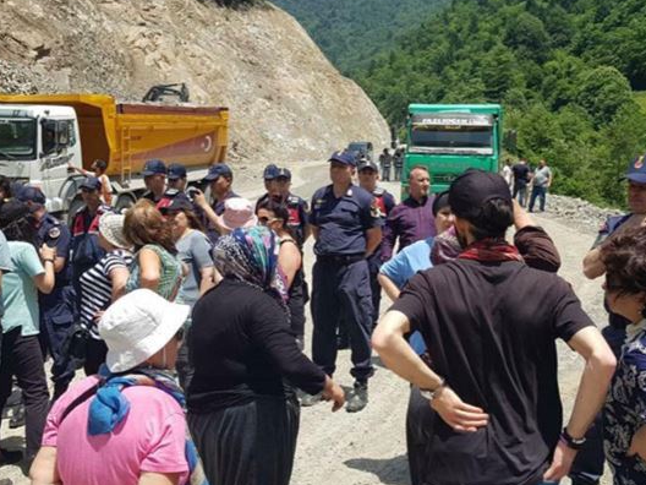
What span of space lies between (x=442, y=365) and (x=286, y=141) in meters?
41.2

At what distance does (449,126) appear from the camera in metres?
18.5

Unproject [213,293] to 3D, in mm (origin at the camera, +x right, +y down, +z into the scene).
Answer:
(-446, 208, 3011)

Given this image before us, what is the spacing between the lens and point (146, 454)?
2.14m

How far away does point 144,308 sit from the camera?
231 cm

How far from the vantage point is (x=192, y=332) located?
3000 mm

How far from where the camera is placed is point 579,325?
2.25m

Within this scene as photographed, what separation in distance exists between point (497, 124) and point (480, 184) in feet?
55.2

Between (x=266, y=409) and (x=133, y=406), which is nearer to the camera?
(x=133, y=406)

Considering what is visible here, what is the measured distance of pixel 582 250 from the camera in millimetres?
14084

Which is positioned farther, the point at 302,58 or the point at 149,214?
the point at 302,58

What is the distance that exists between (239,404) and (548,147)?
46.7 m

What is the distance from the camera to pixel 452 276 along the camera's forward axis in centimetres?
237

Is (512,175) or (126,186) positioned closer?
(126,186)

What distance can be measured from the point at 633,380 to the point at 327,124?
151 ft

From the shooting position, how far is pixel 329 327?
19.0ft

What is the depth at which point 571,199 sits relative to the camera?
83.9 ft

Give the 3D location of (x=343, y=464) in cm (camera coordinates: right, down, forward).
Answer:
(14, 149, 486)

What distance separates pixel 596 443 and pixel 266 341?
6.63 ft

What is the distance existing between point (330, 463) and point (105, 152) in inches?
525

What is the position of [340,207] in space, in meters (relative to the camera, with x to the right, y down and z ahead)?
(0.15, -0.29, 5.96)

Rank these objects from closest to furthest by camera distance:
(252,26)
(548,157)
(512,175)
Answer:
(512,175), (548,157), (252,26)

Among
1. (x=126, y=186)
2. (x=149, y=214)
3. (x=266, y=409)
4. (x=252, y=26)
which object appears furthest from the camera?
(x=252, y=26)
